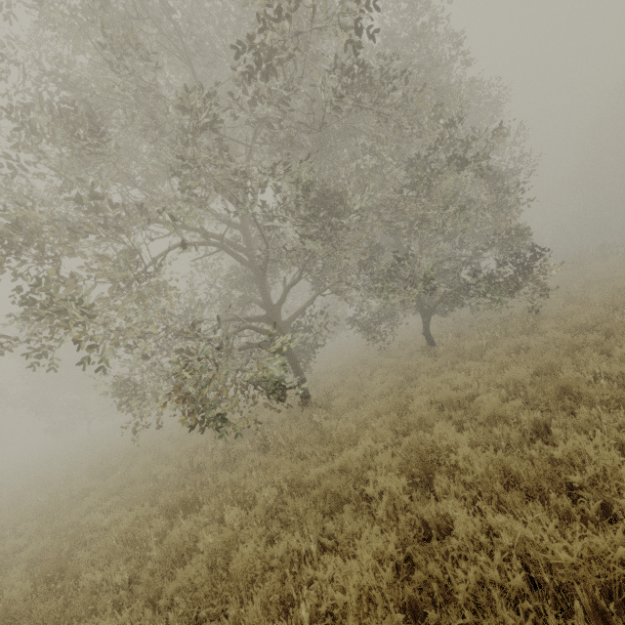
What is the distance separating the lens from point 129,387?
1128cm

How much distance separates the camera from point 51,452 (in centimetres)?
3005

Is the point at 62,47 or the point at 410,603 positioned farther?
the point at 62,47

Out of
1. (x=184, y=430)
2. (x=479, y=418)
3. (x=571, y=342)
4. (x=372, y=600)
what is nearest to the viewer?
(x=372, y=600)

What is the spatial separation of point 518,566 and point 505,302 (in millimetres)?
10548

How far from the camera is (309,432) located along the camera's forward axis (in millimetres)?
8125

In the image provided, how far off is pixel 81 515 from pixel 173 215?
27.7 feet

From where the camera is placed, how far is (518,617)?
2.44 metres

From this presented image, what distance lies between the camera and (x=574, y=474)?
3.76 metres

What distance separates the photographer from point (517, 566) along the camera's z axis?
9.18 ft

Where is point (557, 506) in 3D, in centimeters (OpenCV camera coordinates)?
(256, 203, 327)

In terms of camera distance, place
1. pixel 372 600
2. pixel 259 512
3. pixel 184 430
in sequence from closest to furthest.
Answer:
pixel 372 600 < pixel 259 512 < pixel 184 430

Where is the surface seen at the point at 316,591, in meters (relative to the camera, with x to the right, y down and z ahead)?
(0.05, 3.02, 3.39)

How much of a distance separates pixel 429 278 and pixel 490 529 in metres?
7.72

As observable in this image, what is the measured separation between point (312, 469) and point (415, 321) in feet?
77.4

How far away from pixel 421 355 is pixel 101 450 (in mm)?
19840

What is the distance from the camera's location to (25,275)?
244 inches

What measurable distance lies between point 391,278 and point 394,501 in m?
7.91

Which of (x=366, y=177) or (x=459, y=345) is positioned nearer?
(x=366, y=177)

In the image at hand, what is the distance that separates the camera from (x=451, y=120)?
26.9ft
